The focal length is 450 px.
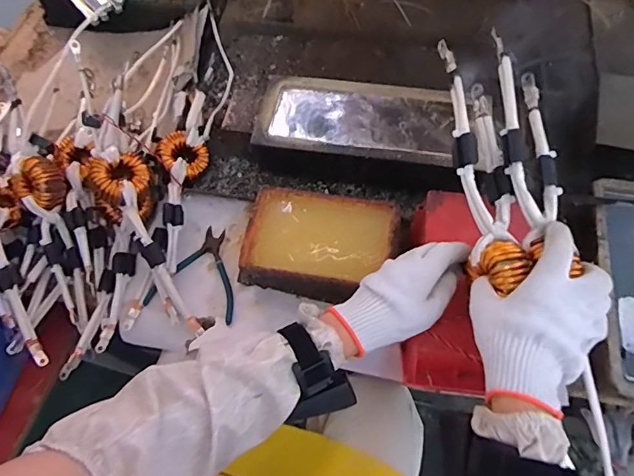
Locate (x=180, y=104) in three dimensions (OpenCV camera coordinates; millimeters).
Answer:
(-237, -232, 789)

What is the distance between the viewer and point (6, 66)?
91.8 cm

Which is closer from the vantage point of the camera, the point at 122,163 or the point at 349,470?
the point at 349,470

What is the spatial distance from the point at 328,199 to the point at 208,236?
191 mm

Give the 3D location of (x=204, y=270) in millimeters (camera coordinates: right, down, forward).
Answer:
(-164, 48, 667)

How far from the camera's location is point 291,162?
0.833 meters

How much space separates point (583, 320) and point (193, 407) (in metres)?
0.334

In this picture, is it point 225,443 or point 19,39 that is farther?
point 19,39

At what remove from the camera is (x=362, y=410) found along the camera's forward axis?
0.597 m

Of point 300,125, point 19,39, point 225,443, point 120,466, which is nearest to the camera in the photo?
point 120,466

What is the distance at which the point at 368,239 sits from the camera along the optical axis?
1.954ft

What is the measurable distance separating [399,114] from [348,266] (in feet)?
0.822

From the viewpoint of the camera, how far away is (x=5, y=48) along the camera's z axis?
3.039 ft

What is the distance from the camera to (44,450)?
0.306 m

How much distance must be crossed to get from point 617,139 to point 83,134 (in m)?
0.794

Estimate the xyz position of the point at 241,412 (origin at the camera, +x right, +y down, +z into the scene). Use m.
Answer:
(-0.062, 0.145, 0.377)

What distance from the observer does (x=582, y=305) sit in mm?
377

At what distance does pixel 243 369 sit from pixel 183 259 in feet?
1.067

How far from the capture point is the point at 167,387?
36.3cm

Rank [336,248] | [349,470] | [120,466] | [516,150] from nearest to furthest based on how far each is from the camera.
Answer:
1. [120,466]
2. [516,150]
3. [349,470]
4. [336,248]

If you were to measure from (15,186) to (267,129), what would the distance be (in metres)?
0.379

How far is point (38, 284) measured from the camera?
669 mm

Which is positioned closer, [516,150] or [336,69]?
[516,150]
